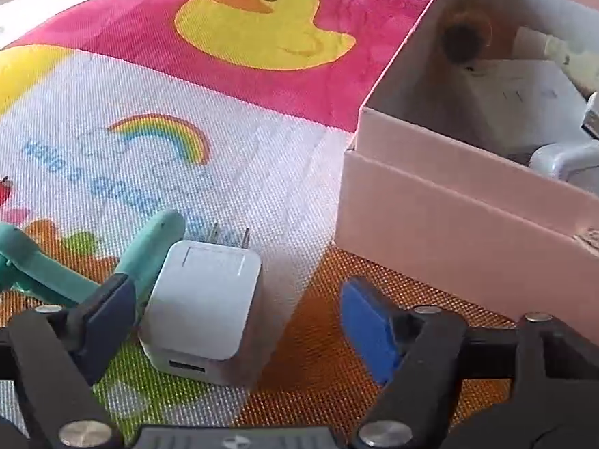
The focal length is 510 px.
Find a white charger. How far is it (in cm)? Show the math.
Pixel: (201, 304)
Endpoints: (149, 297), (248, 320)
Apparent size = √((248 − 149)² + (320 − 297)²) = 102 px
Real size ≈ 3.4 cm
Distance from the camera = focal length × real size / apparent size = 510 × 3.4 / 102 = 17.0 cm
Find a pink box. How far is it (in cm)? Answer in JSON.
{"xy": [503, 222], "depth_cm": 14.7}
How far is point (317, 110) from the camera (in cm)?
26.8
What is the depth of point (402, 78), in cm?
19.4
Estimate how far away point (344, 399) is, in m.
0.157
